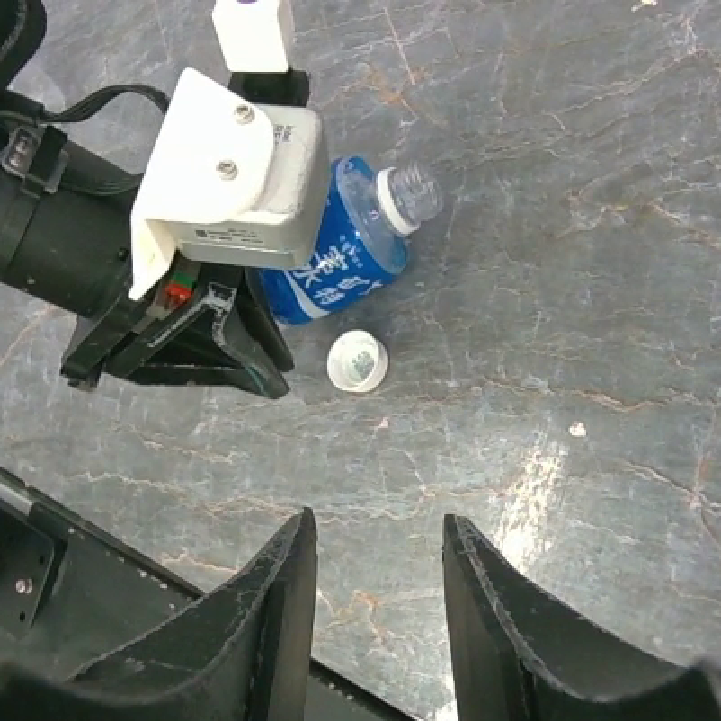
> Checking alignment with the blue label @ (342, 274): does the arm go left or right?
Easy: left.
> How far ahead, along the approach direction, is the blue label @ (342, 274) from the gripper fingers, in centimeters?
Something like 19.1 centimeters.
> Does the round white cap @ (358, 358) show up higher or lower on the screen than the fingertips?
The round white cap @ (358, 358) is higher in the 2D image.
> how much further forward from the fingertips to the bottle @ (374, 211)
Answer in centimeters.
Something like 21.2 centimeters.
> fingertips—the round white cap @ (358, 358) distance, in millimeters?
Estimated at 230 millimeters.
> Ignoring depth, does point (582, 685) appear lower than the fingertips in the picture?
Yes.
